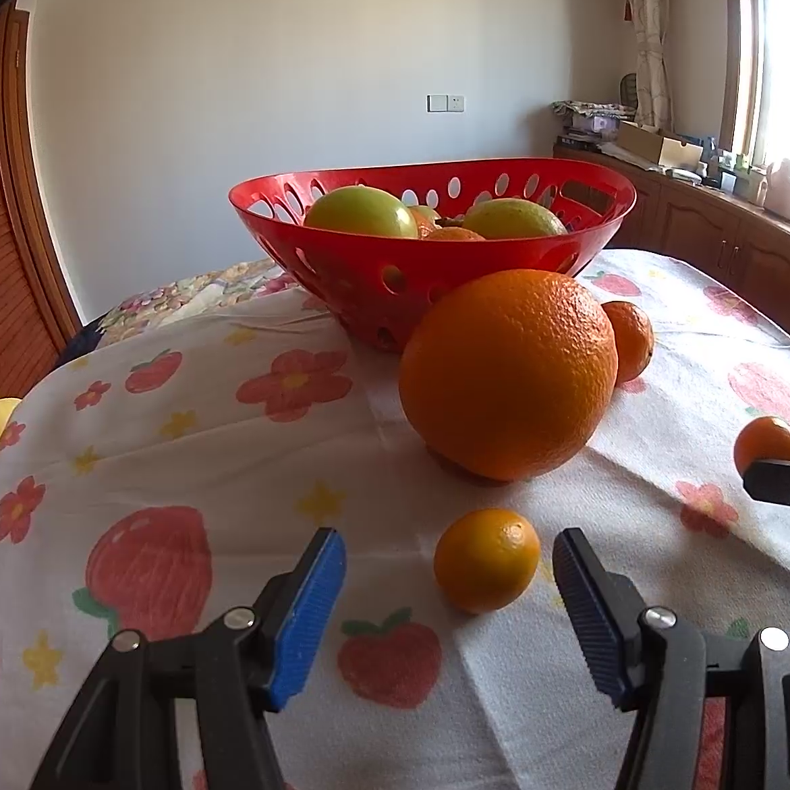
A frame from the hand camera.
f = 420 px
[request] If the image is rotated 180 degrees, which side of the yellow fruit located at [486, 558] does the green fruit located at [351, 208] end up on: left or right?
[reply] right
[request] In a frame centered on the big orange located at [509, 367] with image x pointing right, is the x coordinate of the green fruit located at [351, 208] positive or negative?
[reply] negative
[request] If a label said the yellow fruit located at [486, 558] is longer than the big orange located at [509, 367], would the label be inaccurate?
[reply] yes
